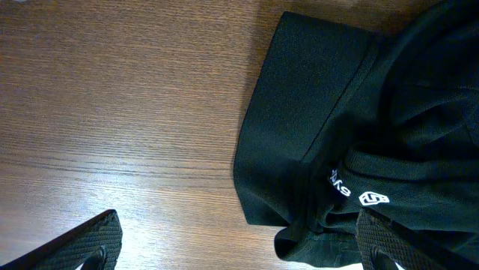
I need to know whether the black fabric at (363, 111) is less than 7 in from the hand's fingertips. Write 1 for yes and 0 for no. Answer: 1
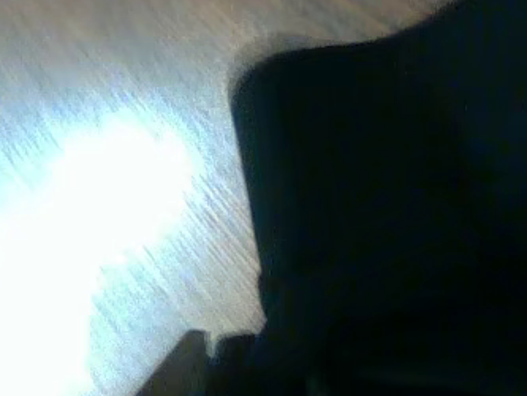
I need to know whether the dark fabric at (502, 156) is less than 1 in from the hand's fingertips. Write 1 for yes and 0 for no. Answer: 0
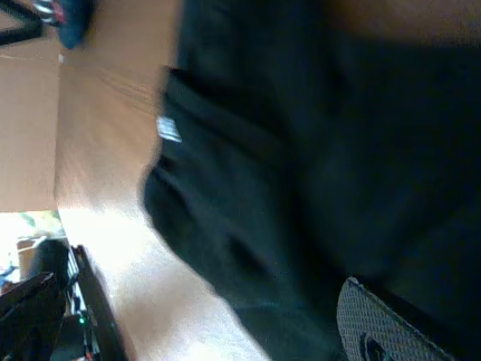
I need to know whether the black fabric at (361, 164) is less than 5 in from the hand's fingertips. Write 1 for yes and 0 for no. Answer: 1
